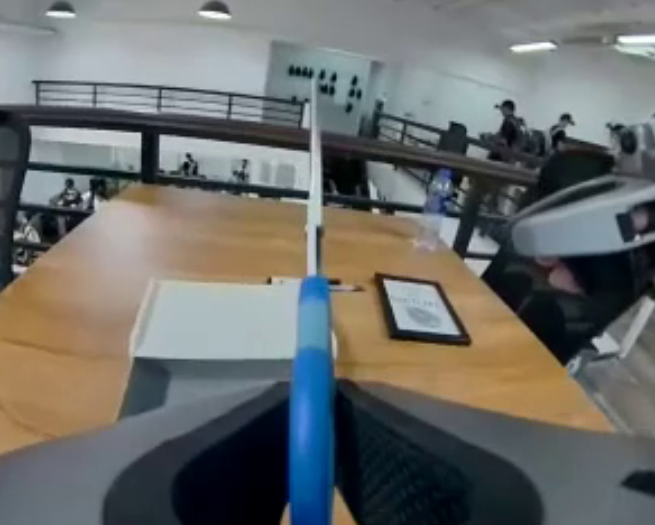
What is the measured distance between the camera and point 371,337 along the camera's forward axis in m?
0.563

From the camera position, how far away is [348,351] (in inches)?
20.68

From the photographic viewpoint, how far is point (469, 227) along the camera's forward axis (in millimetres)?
1384

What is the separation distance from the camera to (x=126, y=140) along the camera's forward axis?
5177 mm

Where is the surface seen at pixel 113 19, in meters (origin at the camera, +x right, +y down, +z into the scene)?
(-3.786, -4.222, 4.404)

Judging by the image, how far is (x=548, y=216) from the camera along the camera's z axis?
7.62 inches

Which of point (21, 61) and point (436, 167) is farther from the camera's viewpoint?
point (21, 61)

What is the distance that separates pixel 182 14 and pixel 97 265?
628.4 cm

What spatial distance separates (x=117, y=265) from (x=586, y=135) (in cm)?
715.7

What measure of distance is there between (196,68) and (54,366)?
6.500 metres

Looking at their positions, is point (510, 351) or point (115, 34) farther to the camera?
point (115, 34)

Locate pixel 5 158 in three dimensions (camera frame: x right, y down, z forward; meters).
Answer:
(-0.743, -0.222, 0.570)

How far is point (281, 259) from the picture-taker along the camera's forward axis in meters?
0.742

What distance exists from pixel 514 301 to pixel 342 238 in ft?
1.880

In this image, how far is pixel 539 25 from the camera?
191.28 inches

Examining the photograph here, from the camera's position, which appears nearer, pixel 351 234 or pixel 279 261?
pixel 279 261

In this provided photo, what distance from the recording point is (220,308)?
17.56 inches
